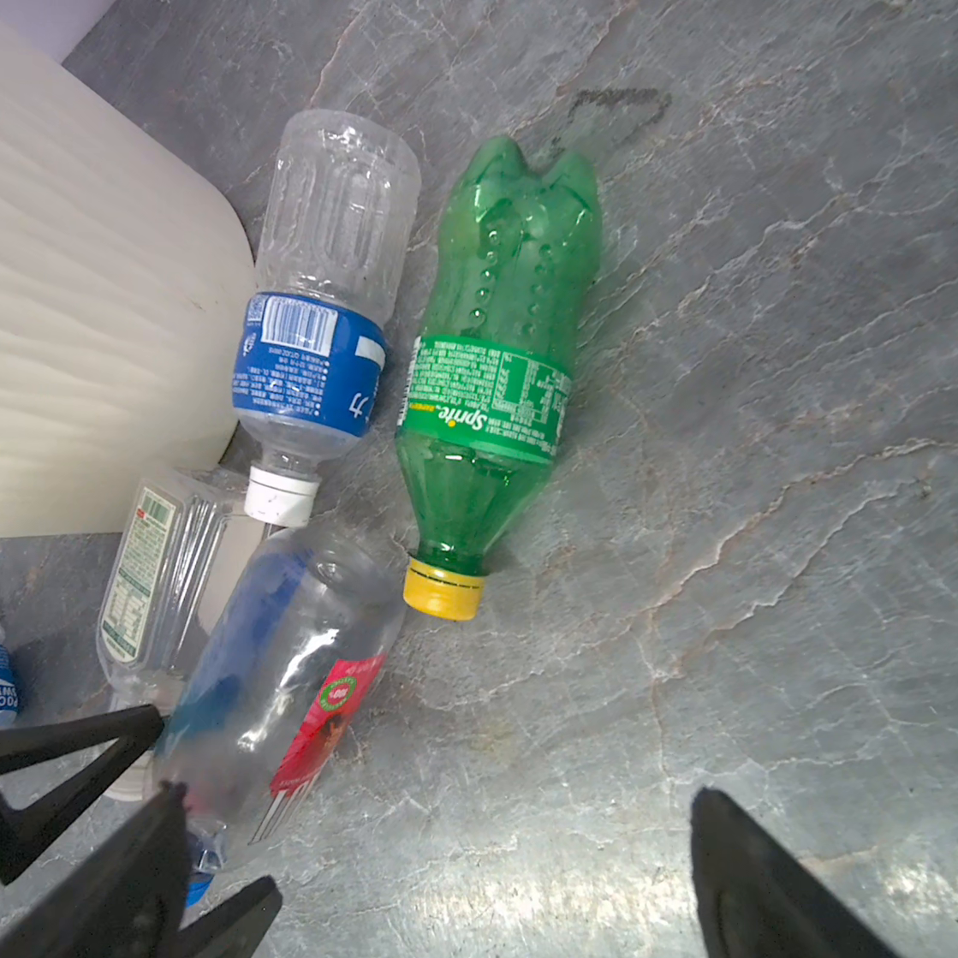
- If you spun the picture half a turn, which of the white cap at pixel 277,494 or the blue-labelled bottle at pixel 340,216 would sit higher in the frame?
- The white cap.
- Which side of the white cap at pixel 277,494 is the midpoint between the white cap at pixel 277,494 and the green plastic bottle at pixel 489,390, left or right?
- Right.
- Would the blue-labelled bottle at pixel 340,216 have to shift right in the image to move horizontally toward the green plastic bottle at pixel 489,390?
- Yes.
